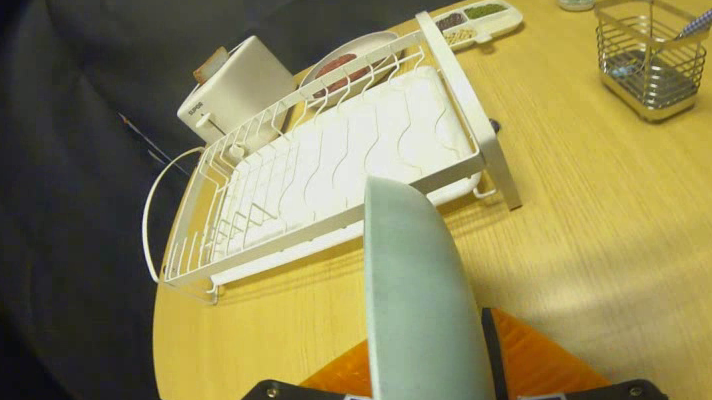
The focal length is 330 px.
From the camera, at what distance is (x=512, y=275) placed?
0.20 metres

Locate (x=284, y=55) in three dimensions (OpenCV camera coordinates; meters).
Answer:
(-0.204, -0.397, 0.734)

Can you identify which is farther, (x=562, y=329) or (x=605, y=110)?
(x=605, y=110)

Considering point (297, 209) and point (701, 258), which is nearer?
point (701, 258)

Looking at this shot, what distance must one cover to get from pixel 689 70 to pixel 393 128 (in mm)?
316

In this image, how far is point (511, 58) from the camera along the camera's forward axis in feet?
1.14

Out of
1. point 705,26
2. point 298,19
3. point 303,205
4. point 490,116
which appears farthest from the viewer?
point 298,19

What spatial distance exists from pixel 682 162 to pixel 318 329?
13.76 inches

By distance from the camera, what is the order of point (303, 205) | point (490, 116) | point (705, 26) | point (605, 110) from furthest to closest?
point (303, 205)
point (490, 116)
point (605, 110)
point (705, 26)

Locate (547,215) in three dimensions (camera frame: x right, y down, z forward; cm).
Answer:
(13.7, 1.4, 20.8)

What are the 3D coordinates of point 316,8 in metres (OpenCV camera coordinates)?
(-0.131, -0.493, 0.638)

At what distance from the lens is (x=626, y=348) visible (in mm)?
123

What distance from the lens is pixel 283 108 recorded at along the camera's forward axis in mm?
425

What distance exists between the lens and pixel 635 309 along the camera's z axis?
0.432 feet

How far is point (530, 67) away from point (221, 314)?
53.2cm

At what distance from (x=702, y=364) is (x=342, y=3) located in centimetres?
86.9

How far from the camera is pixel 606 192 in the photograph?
0.19 m

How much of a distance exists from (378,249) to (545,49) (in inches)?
15.59

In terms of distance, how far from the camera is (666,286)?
4.89 inches

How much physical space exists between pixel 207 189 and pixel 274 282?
37.6cm

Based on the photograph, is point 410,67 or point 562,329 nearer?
point 562,329

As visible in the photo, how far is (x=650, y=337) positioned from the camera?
0.12 m

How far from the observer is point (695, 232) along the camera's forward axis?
12.4 centimetres
